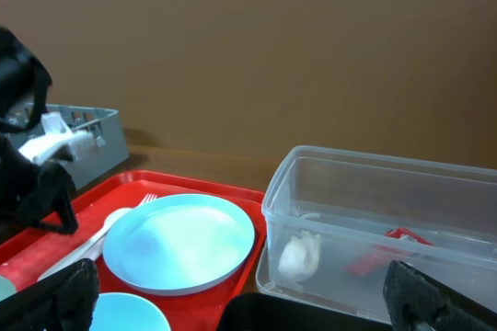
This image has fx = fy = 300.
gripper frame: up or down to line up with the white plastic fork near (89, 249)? down
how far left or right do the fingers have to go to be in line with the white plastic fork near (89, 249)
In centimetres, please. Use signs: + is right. -18.9
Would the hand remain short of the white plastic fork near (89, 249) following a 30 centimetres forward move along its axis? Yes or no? No.
